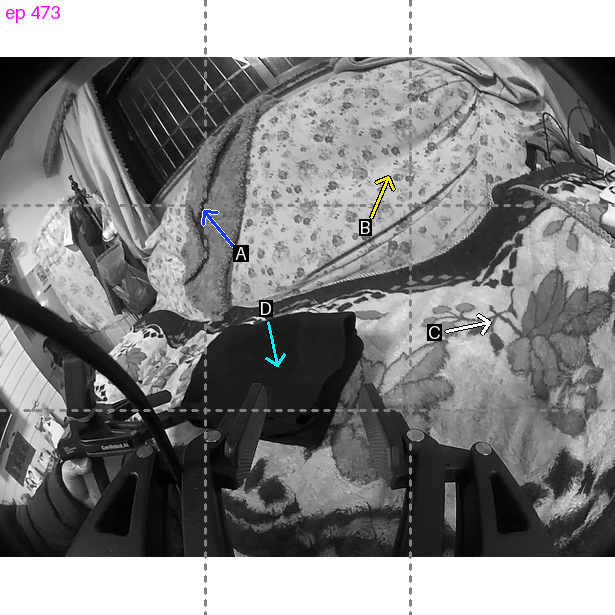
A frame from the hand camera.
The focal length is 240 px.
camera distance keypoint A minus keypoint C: 43.4 centimeters
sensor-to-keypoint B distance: 41.7 centimeters
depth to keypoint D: 23.1 centimeters
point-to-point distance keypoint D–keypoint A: 66.6 centimeters
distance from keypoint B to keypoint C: 38.3 centimeters
